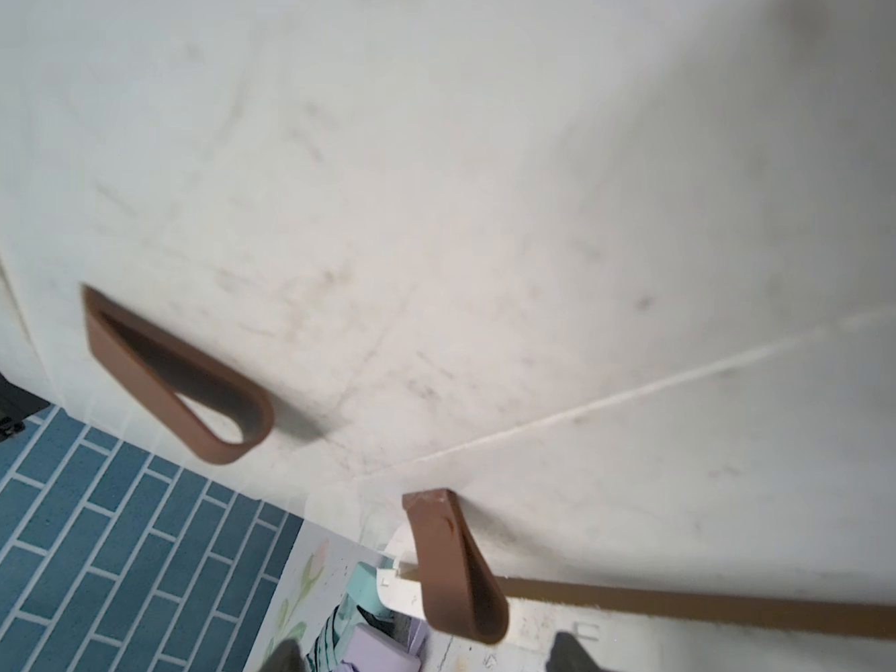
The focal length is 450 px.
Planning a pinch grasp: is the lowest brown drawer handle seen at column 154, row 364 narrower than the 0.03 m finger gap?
yes

